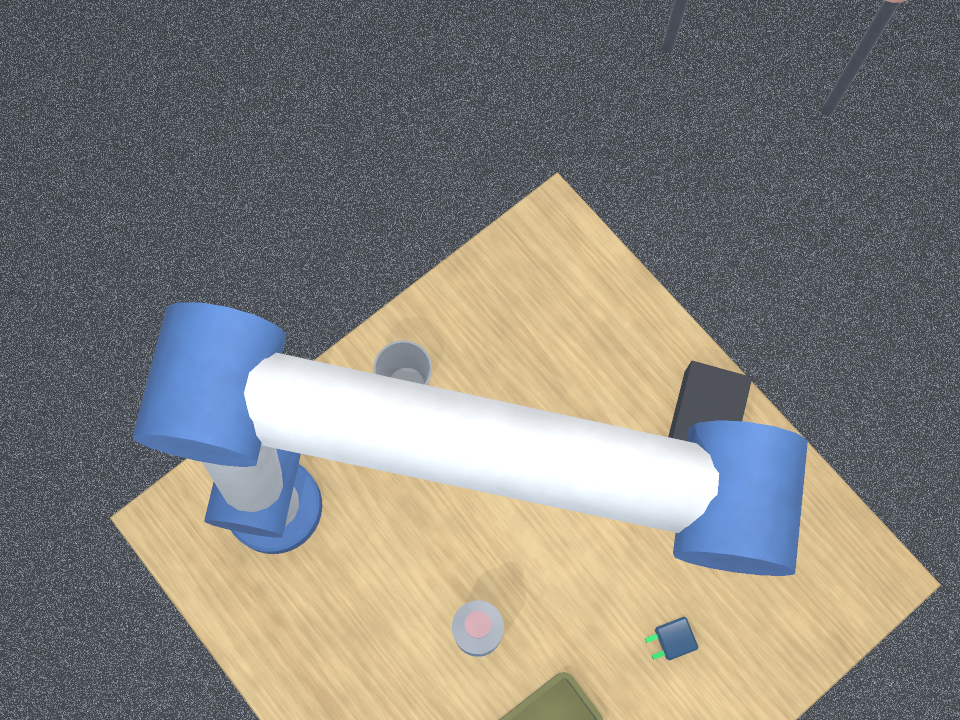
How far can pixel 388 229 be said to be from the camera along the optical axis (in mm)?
2459

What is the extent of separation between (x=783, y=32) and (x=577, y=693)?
1738 millimetres

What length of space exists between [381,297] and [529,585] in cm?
106.2

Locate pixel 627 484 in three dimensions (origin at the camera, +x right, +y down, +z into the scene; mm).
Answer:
(110, 93, 857)

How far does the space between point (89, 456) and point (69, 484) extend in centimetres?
6.7

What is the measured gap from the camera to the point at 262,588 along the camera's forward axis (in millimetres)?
1478

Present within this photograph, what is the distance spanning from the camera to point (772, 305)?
7.911 feet

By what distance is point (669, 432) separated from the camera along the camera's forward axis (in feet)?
5.026

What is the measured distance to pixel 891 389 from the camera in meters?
2.361

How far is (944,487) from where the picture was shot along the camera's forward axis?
7.559 ft

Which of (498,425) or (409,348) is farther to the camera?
(409,348)

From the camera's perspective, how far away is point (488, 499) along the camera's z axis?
4.957 feet

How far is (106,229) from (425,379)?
1219 mm

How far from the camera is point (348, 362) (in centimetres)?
156.3

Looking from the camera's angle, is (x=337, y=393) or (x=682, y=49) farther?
(x=682, y=49)

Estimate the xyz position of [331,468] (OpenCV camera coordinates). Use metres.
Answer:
(-0.197, 0.144, 1.522)

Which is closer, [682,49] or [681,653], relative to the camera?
[681,653]

